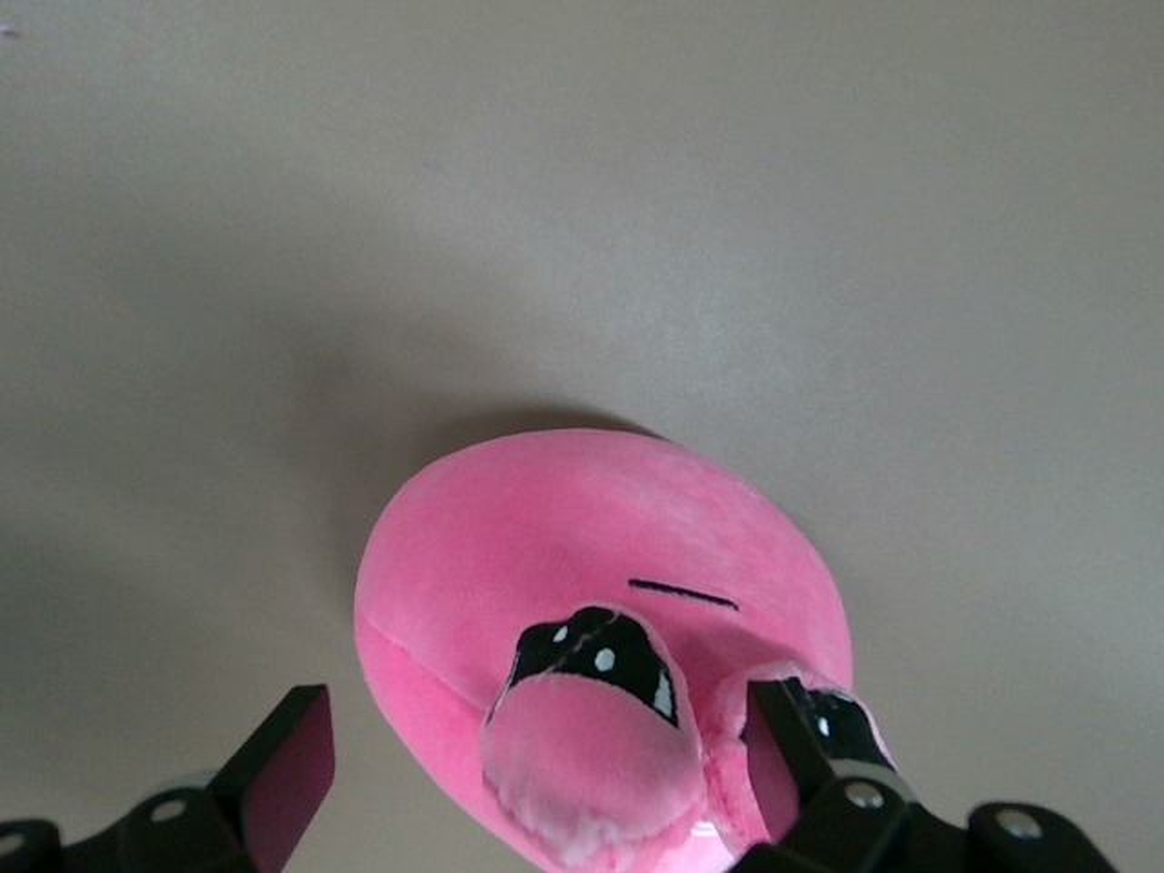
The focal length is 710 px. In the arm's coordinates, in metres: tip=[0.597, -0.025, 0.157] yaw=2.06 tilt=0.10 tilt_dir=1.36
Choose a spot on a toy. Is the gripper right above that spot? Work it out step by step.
Toy: at (551, 686)
Spot straight below the gripper: (540, 695)
Error right in the picture: about 0.002 m
Error up in the picture: about 0.010 m
Picture right, in the arm's axes = (cos(yaw), sin(yaw)) = (cos(2.06), sin(2.06)) = (-0.470, 0.883)
Picture up, in the arm's axes = (-sin(yaw), cos(yaw)) = (-0.883, -0.470)
Move = error right * picture right + error up * picture up = 0.002 * (-0.470, 0.883) + 0.010 * (-0.883, -0.470) = (-0.010, -0.003) m
Goal = tip + move = (0.597, -0.025) + (-0.010, -0.003) = (0.587, -0.028) m
Length of the move = sqrt((-0.010)^2 + (-0.003)^2) = 0.010 m
Lined up (within 0.02 m)? 0.010 < 0.02, so yes
